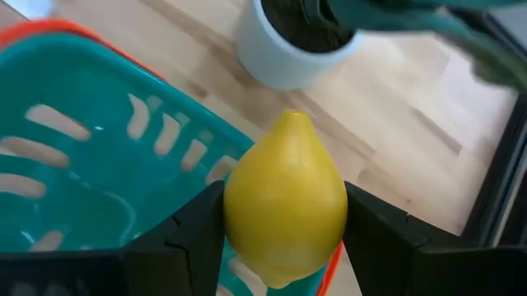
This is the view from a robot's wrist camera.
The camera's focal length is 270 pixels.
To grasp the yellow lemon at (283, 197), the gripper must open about 43 mm.
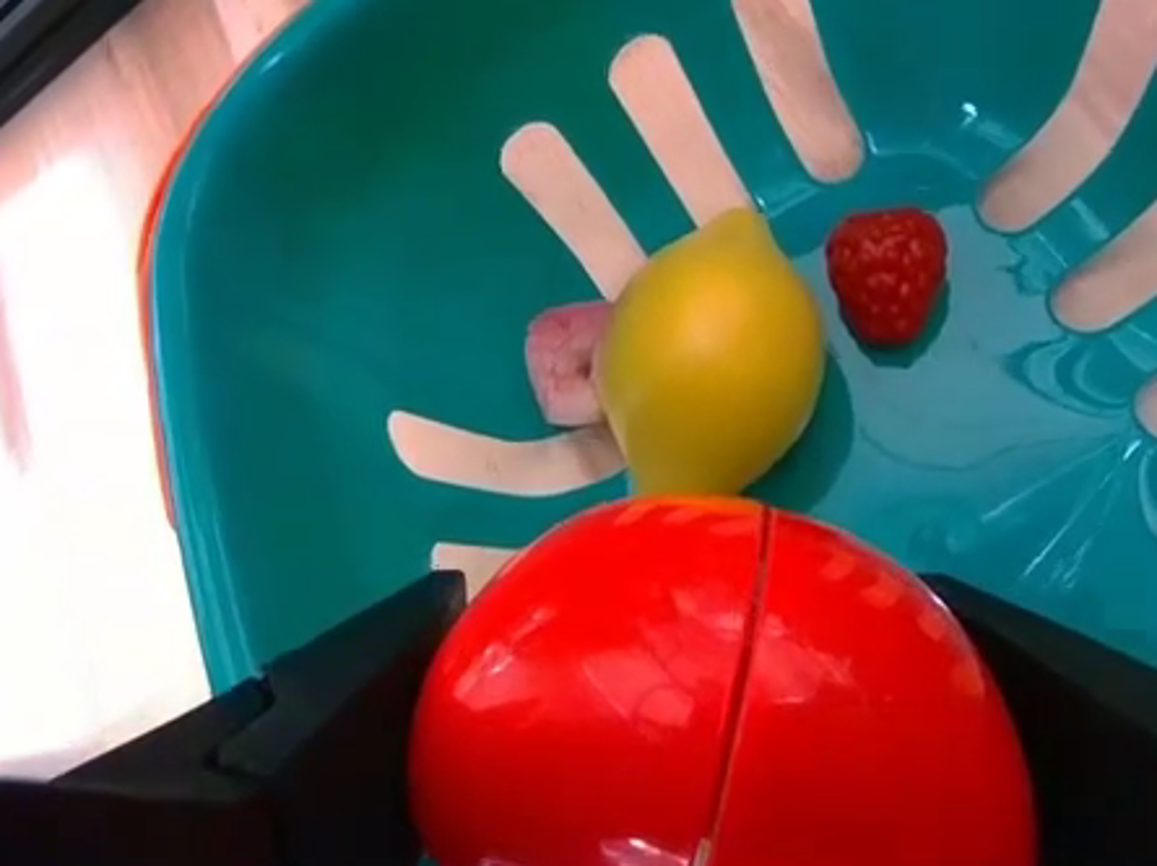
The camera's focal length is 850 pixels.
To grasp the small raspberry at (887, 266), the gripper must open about 21 mm.
